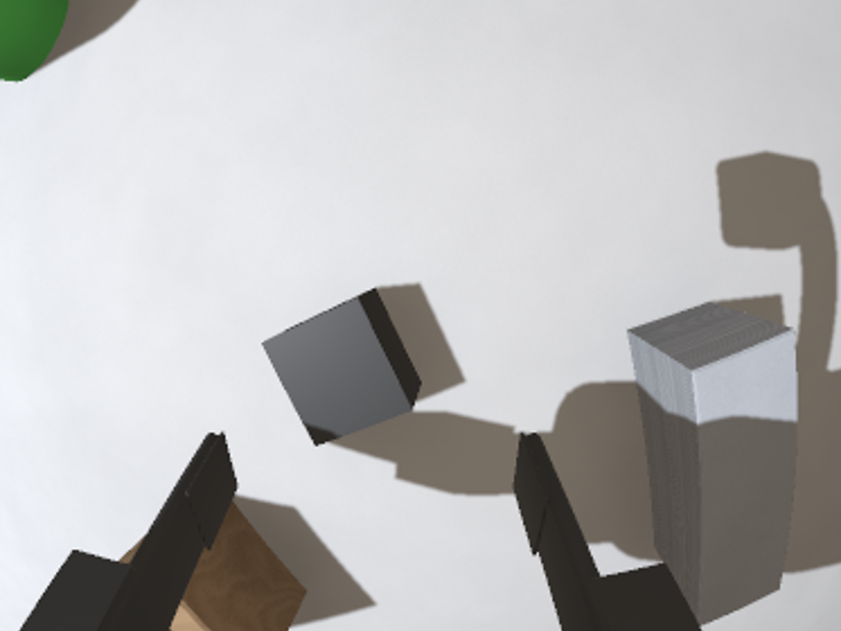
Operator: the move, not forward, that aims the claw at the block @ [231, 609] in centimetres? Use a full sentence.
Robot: Centering the claw on the block @ [231, 609] means moving it 4.9 cm left and 6.0 cm down.
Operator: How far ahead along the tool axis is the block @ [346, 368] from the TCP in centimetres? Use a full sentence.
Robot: In the pointing direction, the distance still to close between the jaws and the block @ [346, 368] is 1.3 cm.
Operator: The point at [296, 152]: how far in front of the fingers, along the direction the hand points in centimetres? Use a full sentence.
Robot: To be level with the point at [296, 152], the gripper must still advance 5.0 cm.
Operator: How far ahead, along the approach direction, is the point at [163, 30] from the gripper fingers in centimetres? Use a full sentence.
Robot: For the fingertips to be even with the point at [163, 30], the arm must advance 6.7 cm.
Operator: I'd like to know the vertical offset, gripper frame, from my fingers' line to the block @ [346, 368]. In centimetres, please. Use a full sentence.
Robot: Aligning the fingers with the block @ [346, 368], as seen in the wrist camera, takes a vertical move of 2.2 cm up.
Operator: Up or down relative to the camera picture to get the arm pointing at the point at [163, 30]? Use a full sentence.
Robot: To face the point at [163, 30] head-on, the arm should shift in its camera frame up.
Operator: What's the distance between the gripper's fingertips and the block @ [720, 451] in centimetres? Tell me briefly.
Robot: Distance from the fingertips to the block @ [720, 451]: 8.7 cm.
